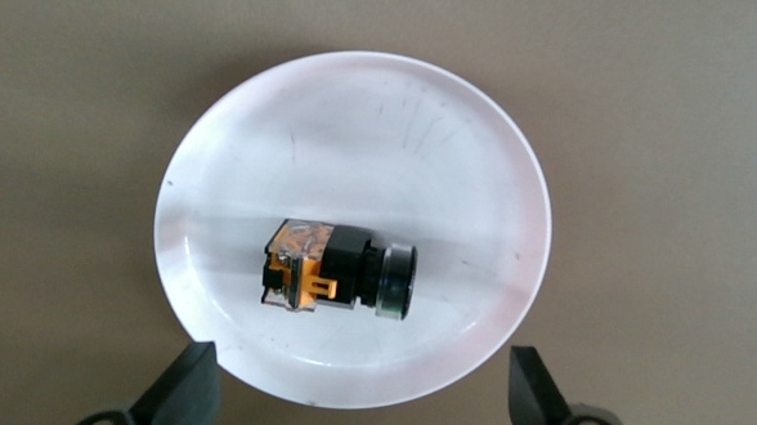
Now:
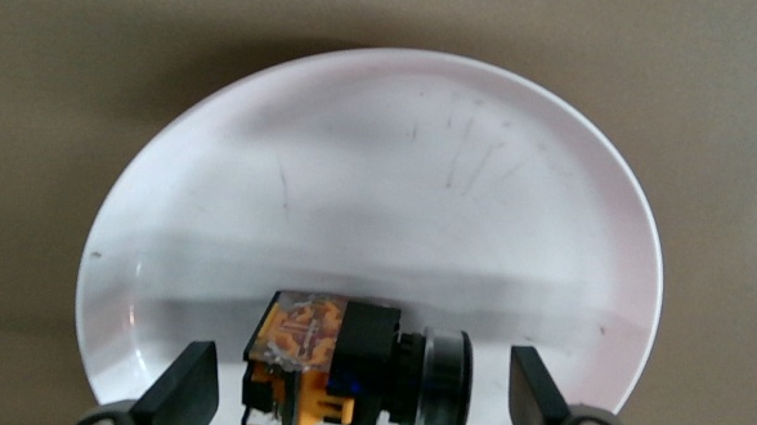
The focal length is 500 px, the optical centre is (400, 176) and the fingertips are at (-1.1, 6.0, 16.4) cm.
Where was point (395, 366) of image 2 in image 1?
[364, 261]
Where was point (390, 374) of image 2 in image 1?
[361, 266]
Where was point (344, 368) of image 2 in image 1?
[330, 262]
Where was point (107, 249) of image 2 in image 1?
[176, 181]
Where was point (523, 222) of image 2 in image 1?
[456, 174]
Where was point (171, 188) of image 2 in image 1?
[218, 143]
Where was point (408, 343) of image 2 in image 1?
[374, 250]
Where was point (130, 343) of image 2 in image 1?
[185, 254]
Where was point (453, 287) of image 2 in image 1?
[408, 221]
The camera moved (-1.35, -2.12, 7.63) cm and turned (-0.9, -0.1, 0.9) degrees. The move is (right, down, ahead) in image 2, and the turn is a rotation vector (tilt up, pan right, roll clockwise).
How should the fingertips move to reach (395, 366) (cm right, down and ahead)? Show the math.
Match in image 1: (364, 261)
Lens distortion: small
With the camera's turn undone = (364, 261) rotated by (0.9, 0.1, -0.9) degrees = (366, 253)
Shift in y = 253 - 366 = -113 px
Pixels from centre = 253 - 176 = 77 px
Depth = (focal length × move down - pixels from centre × move ahead) / shift = (500 × (-2.12) - 77 × 7.63) / (-113) = (-1060 - 587.51) / (-113) = -1647.51 / (-113) = 14.6 cm
Right of the camera = (x - centre x) × depth / focal length = (395 - 400) × 14.6 / 500 = -0.1 cm
Down from the camera = (y - centre y) × depth / focal length = (366 - 176) × 14.6 / 500 = 5.5 cm
Offset = (right, down, depth) - fingertips = (-0.1, 5.5, 14.6) - (-1.1, 6.0, 16.4) = (1.0, -0.5, -1.8) cm
Would the fingertips close on that exact spot? yes
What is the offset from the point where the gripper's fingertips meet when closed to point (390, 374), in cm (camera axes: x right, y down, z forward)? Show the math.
Match in image 1: (361, 266)
Lens distortion: small
With the camera's turn undone = (361, 266) rotated by (0.9, 0.1, -0.9) degrees = (363, 258)
Shift in y = 258 - 374 = -116 px
Pixels from centre = 258 - 176 = 82 px
Depth = (focal length × move down - pixels from centre × move ahead) / shift = (500 × (-2.12) - 82 × 7.63) / (-116) = (-1060 - 625.66) / (-116) = -1685.66 / (-116) = 14.5 cm
Right of the camera = (x - centre x) × depth / focal length = (390 - 400) × 14.5 / 500 = -0.3 cm
Down from the camera = (y - centre y) × depth / focal length = (374 - 176) × 14.5 / 500 = 5.7 cm
Offset = (right, down, depth) - fingertips = (-0.3, 5.7, 14.5) - (-1.1, 6.0, 16.4) = (0.8, -0.3, -1.9) cm
Would the fingertips close on that exact spot? yes
